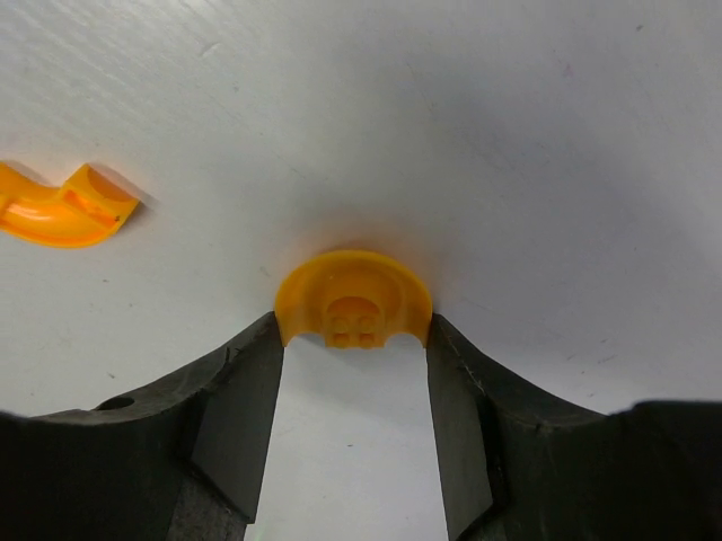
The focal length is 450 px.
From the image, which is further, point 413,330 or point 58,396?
point 58,396

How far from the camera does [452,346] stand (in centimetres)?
10.9

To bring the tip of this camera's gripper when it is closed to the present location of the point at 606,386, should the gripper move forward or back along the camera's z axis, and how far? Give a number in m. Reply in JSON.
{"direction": "forward", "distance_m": 0.025}

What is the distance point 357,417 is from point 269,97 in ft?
0.46

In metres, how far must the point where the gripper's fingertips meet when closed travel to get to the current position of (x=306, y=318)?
0.02

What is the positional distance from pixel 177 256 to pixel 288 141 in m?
0.05

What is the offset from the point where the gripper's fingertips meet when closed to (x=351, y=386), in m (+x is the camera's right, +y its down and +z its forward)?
(-0.002, 0.028, 0.027)

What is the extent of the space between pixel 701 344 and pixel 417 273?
109 millimetres

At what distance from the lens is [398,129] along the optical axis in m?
0.11

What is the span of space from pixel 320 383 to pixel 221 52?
123mm

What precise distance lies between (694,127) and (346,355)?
123 mm

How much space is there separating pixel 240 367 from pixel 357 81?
0.07 m

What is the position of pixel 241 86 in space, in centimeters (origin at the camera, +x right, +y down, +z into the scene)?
(-2.9, -4.1, 10.0)

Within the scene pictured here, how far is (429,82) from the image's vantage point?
0.10 metres

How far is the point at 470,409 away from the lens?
80 millimetres

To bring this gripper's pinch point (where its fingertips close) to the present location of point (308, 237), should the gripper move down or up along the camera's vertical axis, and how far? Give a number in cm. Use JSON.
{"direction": "up", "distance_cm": 2.7}

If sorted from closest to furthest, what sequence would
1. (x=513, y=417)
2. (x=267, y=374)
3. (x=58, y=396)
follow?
(x=513, y=417)
(x=267, y=374)
(x=58, y=396)

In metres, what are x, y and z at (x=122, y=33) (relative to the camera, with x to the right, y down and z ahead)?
(-0.052, -0.050, 0.093)

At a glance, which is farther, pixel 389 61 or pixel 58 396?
pixel 58 396

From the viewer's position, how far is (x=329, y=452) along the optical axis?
21.3 cm

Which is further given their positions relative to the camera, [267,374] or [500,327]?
[500,327]

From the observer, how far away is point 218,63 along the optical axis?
0.10m

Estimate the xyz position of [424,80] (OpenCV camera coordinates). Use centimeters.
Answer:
(1.2, -4.2, 9.8)

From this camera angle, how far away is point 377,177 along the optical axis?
115mm

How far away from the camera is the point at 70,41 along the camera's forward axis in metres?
0.09

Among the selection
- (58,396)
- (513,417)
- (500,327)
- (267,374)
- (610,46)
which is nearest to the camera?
(513,417)

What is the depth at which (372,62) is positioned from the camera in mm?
96
